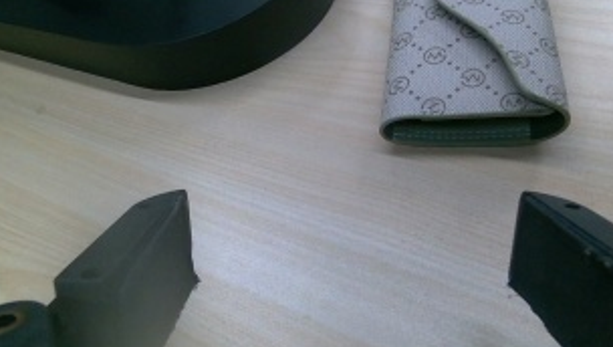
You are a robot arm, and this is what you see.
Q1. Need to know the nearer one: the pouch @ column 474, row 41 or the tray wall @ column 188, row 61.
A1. That's the pouch.

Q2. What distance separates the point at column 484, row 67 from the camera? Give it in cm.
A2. 16.1 cm or so.

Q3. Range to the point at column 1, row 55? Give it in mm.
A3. Close to 283 mm.

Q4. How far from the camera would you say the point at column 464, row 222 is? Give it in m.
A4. The point at column 464, row 222 sits about 0.152 m away.

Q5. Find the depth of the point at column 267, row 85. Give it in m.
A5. Roughly 0.212 m from the viewpoint.

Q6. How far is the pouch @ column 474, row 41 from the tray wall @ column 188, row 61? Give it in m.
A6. roughly 0.126 m

